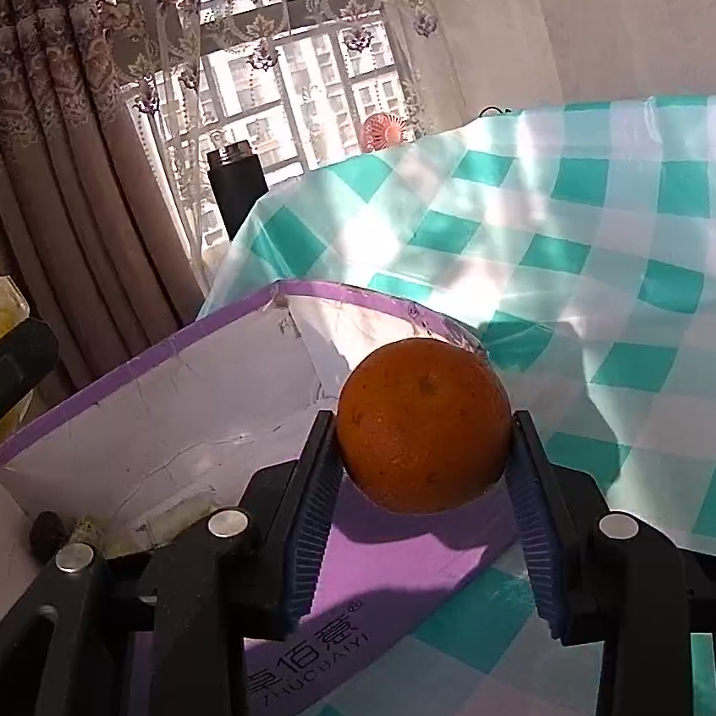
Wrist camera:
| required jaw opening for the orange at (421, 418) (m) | 0.038 |
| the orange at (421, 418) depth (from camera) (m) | 0.106 |
